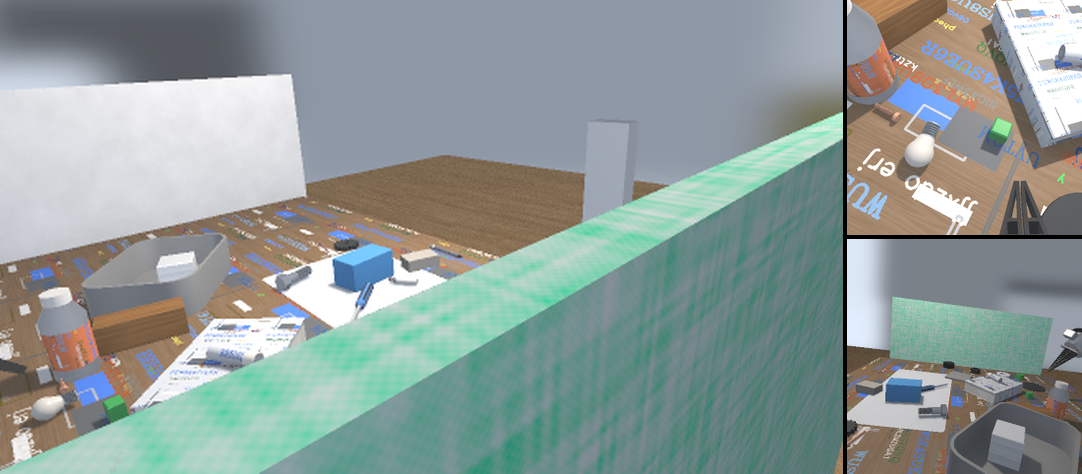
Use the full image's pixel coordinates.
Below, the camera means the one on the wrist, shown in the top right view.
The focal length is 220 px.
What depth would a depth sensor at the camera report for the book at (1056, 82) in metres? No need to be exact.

0.22m.

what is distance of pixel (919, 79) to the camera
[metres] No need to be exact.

0.25m.

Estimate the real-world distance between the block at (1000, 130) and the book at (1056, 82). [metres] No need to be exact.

0.08m.

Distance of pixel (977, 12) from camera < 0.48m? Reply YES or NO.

YES.

